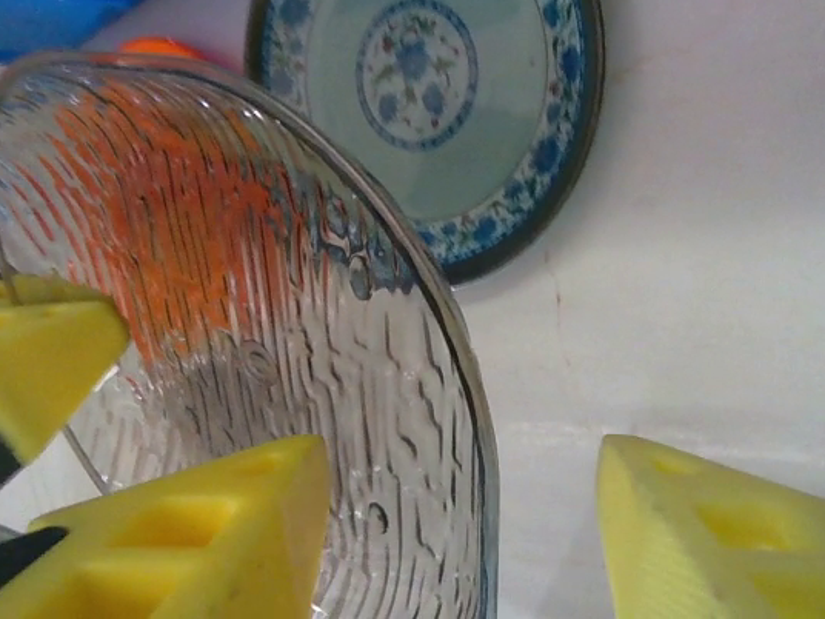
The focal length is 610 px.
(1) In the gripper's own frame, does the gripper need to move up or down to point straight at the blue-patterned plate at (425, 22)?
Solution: Up.
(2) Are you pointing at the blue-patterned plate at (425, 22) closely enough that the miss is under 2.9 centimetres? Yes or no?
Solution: No.
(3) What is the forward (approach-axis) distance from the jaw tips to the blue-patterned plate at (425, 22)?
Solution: 0.16 metres.
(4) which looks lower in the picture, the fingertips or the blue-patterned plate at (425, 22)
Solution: The fingertips.
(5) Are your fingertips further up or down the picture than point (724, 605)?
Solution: Up.
